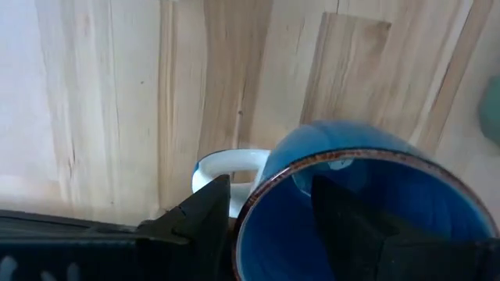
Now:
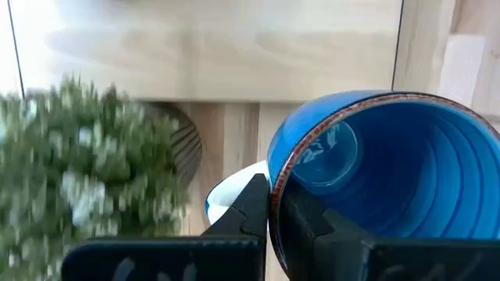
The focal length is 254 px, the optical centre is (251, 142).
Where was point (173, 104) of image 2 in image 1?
out of view
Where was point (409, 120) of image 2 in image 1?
moved
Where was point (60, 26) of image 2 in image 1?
out of view
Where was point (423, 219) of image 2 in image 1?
moved
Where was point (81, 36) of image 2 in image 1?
out of view
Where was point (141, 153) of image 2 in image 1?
out of view
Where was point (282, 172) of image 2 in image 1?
moved
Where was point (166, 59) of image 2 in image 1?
out of view
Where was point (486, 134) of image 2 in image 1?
moved
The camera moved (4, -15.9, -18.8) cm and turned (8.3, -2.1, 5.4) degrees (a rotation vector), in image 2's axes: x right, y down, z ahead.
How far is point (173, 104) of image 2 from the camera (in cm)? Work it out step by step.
Same point in image 1: out of view, so can't triangulate
Depth by eye ≈ 31.8 cm
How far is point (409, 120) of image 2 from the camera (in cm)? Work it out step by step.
Same point in image 1: it moved, so can't triangulate
Depth by eye ≈ 11.5 cm
